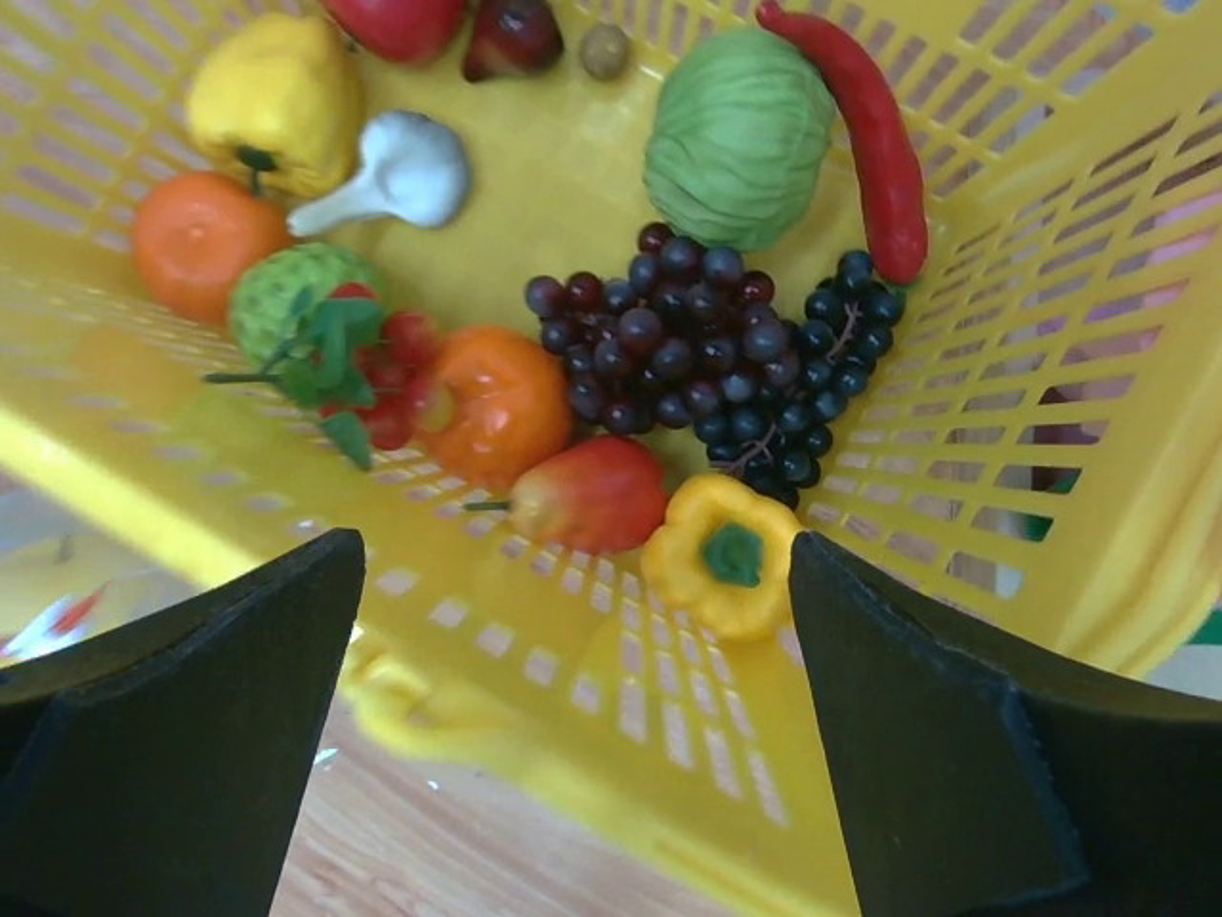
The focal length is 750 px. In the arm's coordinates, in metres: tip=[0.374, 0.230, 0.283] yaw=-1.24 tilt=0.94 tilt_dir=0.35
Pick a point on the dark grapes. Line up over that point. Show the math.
Dark grapes: at (669, 335)
Spot straight below the gripper: (604, 524)
Gap right in the image ≈ 0.031 m
Gap up in the image ≈ 0.089 m
Image right, in the arm's axes = (cos(yaw), sin(yaw)) = (cos(-1.24), sin(-1.24)) = (0.325, -0.946)
Image up, in the arm's axes = (-sin(yaw), cos(yaw)) = (0.946, 0.325)
Move = gap right × image right + gap up × image up = 0.031 × (0.325, -0.946) + 0.089 × (0.946, 0.325) = (0.094, 0.000) m
New position = tip + move = (0.374, 0.230) + (0.094, 0.000) = (0.468, 0.230) m
Distance to move = √(0.094² + 0.000²) = 0.094 m
Lined up to begin with (within 0.02 m)? 0.094 ≥ 0.02, so no
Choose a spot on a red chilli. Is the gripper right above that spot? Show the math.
Red chilli: at (877, 155)
Spot straight below the gripper: (604, 524)
Gap right in the image ≈ 0.128 m
Gap up in the image ≈ 0.171 m
Image right, in the arm's axes = (cos(yaw), sin(yaw)) = (cos(-1.24), sin(-1.24)) = (0.325, -0.946)
Image up, in the arm's axes = (-sin(yaw), cos(yaw)) = (0.946, 0.325)
Move = gap right × image right + gap up × image up = 0.128 × (0.325, -0.946) + 0.171 × (0.946, 0.325) = (0.203, -0.066) m
New position = tip + move = (0.374, 0.230) + (0.203, -0.066) = (0.577, 0.164) m
Distance to move = √(0.203² + (-0.066)²) = 0.213 m
Lined up (within 0.02 m)? 0.213 ≥ 0.02, so no
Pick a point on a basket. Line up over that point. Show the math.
Basket: at (1070, 365)
Spot straight below the gripper: (604, 524)
Gap right in the image ≈ 0.150 m
Gap up in the image ≈ 0.052 m
Image right, in the arm's axes = (cos(yaw), sin(yaw)) = (cos(-1.24), sin(-1.24)) = (0.325, -0.946)
Image up, in the arm's axes = (-sin(yaw), cos(yaw)) = (0.946, 0.325)
Move = gap right × image right + gap up × image up = 0.150 × (0.325, -0.946) + 0.052 × (0.946, 0.325) = (0.098, -0.125) m
New position = tip + move = (0.374, 0.230) + (0.098, -0.125) = (0.472, 0.105) m
Distance to move = √(0.098² + (-0.125)²) = 0.159 m
Lined up to begin with (within 0.02 m)? 0.159 ≥ 0.02, so no
